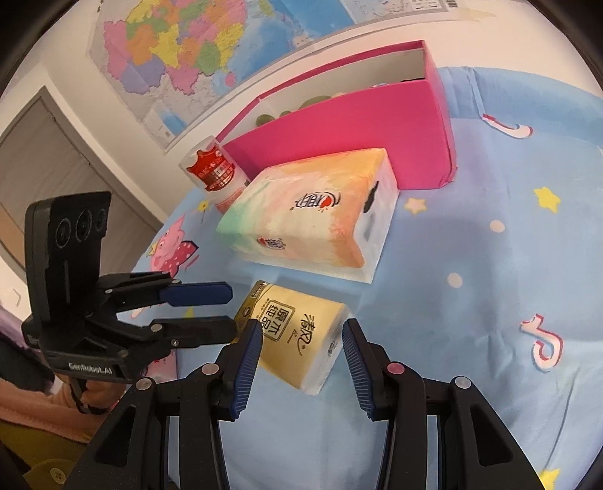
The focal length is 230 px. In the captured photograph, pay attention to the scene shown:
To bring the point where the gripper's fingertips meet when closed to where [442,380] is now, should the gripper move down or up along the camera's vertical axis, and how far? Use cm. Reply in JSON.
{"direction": "down", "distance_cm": 2.0}

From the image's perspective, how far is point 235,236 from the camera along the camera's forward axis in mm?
177

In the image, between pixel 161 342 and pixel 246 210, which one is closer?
pixel 161 342

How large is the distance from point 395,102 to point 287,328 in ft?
0.502

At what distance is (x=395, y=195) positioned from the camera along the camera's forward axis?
0.166 metres

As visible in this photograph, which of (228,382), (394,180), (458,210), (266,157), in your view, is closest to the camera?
(228,382)

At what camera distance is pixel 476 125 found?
0.549ft

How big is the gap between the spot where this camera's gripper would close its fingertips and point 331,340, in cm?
1.8

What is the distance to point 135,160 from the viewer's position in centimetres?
85.0

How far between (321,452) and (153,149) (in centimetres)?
101.6

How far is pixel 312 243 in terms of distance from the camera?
0.129 m

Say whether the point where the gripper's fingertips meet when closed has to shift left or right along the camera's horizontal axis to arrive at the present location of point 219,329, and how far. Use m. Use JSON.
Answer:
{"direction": "left", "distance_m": 0.051}

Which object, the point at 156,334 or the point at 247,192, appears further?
the point at 247,192

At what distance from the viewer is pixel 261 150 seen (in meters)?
0.201

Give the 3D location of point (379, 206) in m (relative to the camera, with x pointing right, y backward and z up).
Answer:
(0.049, -0.140, 0.038)

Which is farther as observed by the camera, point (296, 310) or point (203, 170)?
point (203, 170)

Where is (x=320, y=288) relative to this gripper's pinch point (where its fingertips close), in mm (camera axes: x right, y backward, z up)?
(11, -34, 21)

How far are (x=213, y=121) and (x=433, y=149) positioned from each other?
0.533 meters

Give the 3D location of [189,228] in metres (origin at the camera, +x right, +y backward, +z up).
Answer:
(-0.204, -0.379, 0.066)

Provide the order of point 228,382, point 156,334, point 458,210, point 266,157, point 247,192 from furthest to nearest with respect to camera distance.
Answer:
point 266,157, point 247,192, point 458,210, point 156,334, point 228,382

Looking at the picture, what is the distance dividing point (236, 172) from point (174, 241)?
26.4 centimetres

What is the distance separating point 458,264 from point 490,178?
0.094 m

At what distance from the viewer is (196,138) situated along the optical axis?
1.791 feet

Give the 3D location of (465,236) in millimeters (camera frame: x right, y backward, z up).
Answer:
(106, -125, 19)

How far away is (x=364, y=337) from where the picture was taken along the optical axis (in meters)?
0.097

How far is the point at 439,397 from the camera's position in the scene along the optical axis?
62 millimetres

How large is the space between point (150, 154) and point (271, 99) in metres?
0.761
